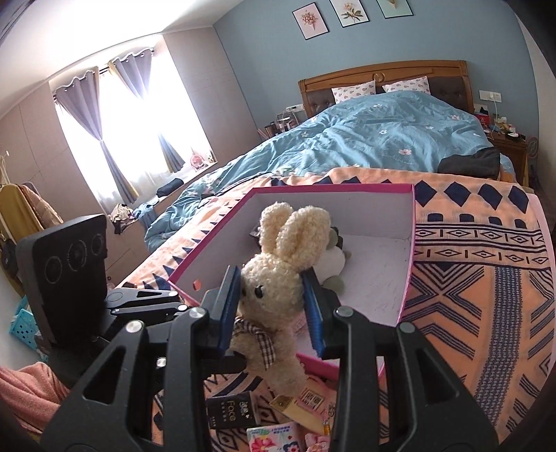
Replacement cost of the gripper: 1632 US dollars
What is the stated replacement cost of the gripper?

1632 US dollars

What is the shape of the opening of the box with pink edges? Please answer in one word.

Rectangular

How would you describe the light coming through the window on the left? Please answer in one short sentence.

The light from the window is very bright and appears nearly white.

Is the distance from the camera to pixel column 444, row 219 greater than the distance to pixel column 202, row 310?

Yes

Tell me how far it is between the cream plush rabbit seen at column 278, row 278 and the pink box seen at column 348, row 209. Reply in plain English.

The pink box seen at column 348, row 209 lies at a distance from the cream plush rabbit seen at column 278, row 278 of about 251 mm.

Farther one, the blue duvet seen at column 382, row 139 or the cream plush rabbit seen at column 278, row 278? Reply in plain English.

Of the blue duvet seen at column 382, row 139 and the cream plush rabbit seen at column 278, row 278, the more remote from the camera is the blue duvet.

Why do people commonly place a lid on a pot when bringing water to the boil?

A lid traps heat and steam, so the water boils sooner.

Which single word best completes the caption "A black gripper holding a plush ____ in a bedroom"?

Rabbit

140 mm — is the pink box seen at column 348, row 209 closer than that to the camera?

No

